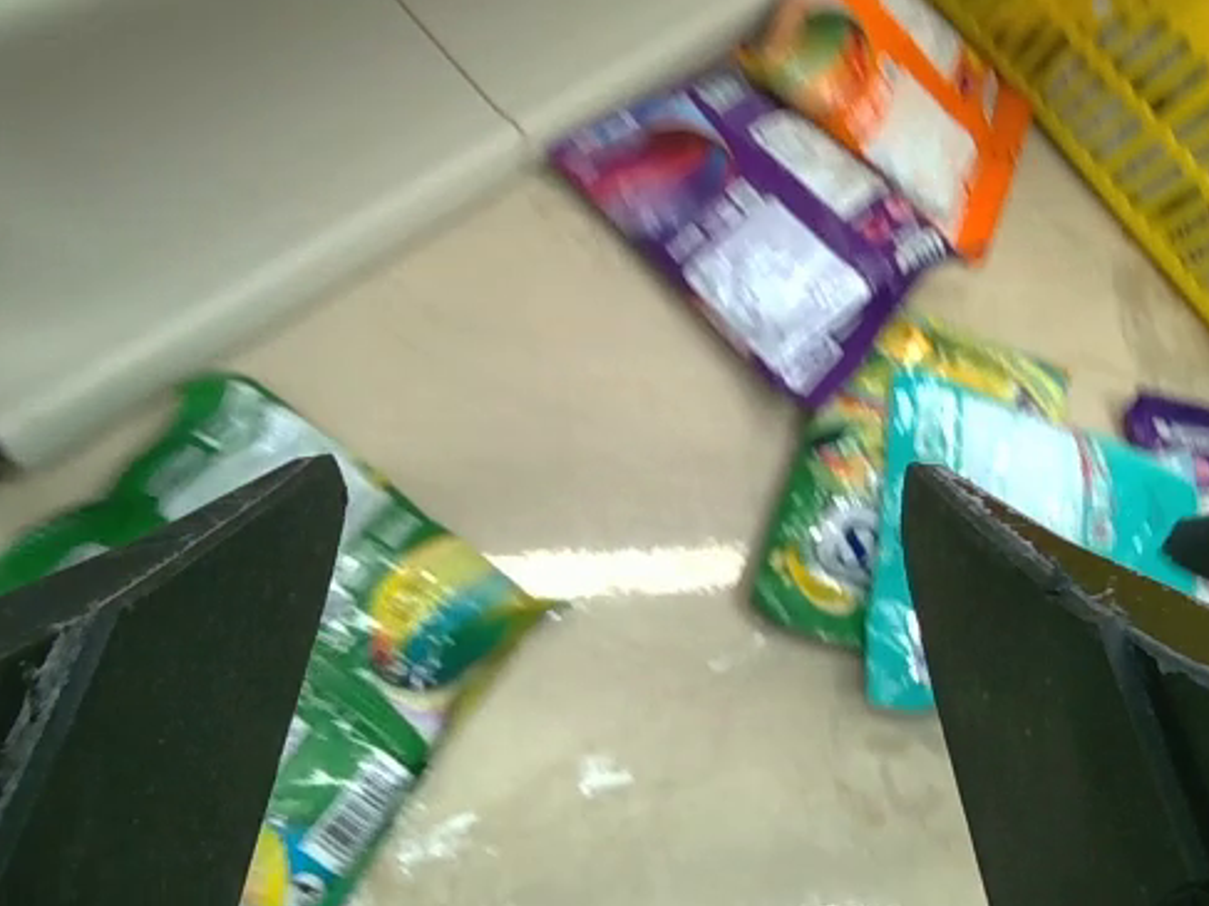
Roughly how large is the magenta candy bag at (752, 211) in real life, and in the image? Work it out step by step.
True span ≈ 15.2 cm
Opposite edges: (636, 105), (878, 327)
Span in pixels = √((878 - 636)² + (327 - 105)²) = 328 px
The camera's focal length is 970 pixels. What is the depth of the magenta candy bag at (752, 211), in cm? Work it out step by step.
Distance from the camera = focal length · true span / span in pixels = 970 · 15.2 / 328 = 45.0 cm
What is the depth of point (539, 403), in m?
0.41
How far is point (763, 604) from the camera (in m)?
0.39
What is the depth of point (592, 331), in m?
0.43
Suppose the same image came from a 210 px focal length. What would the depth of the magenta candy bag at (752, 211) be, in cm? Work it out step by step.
Distance from the camera = focal length · true span / span in pixels = 210 · 15.2 / 328 = 9.7 cm
